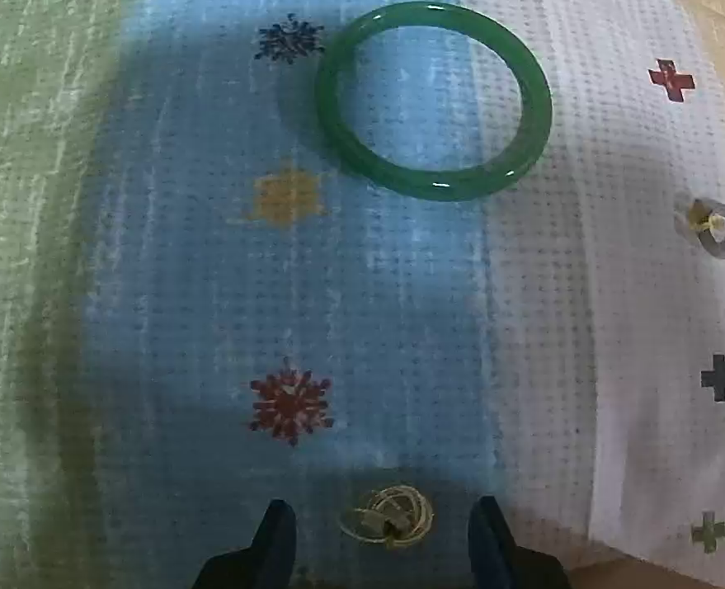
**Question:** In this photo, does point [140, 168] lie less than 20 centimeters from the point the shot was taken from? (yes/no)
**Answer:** yes

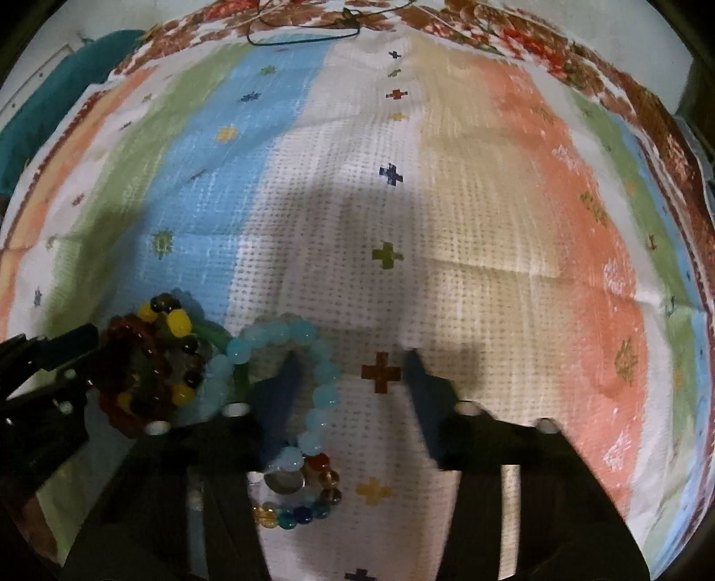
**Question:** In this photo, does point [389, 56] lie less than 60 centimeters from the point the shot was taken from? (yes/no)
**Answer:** yes

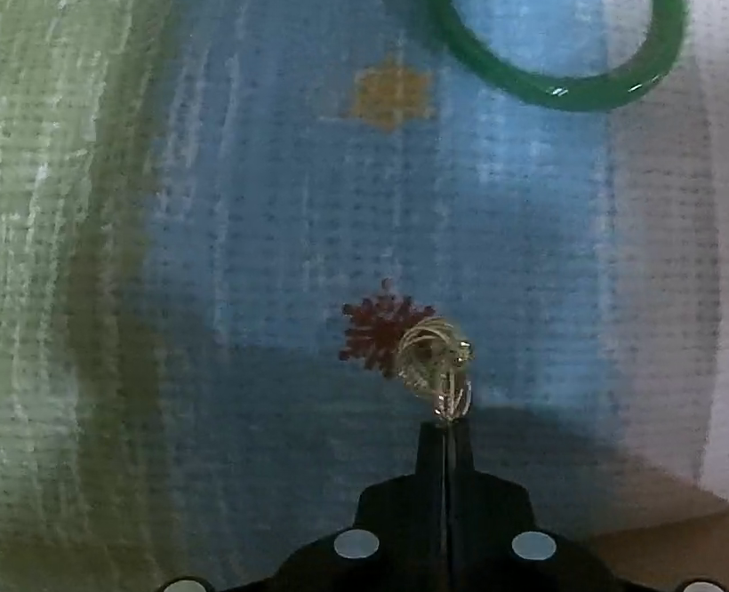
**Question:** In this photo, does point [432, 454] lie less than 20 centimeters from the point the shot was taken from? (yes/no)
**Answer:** yes

